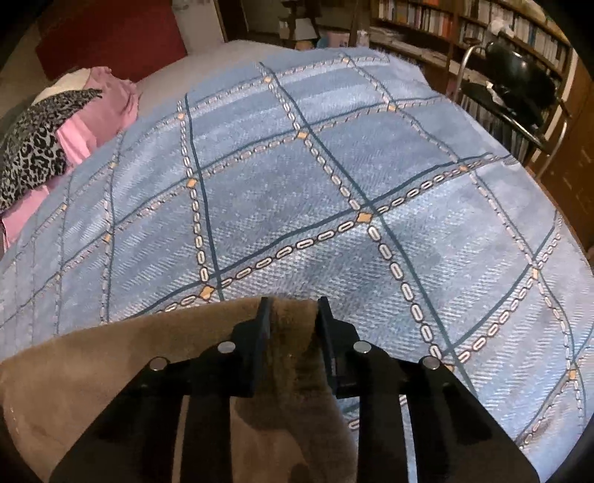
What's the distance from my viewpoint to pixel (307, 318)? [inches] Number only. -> 4.6
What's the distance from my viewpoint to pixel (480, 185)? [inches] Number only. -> 6.4
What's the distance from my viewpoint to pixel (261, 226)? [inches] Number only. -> 6.9
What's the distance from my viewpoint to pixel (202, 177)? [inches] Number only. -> 8.4
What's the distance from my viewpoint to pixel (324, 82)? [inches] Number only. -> 9.9
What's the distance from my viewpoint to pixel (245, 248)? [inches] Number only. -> 6.7
